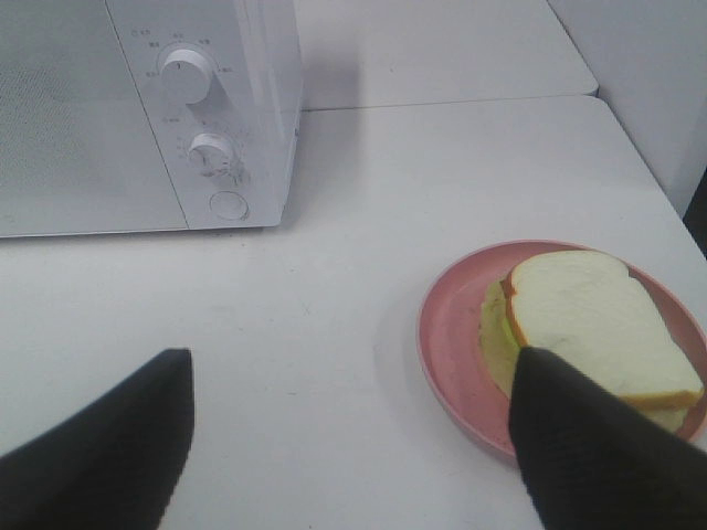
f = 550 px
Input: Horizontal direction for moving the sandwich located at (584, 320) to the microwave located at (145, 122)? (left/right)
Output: left
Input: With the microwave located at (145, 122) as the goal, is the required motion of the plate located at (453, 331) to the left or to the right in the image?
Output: left
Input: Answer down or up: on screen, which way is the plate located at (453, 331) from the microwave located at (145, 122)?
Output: down
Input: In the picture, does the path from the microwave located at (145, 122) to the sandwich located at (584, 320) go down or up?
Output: down
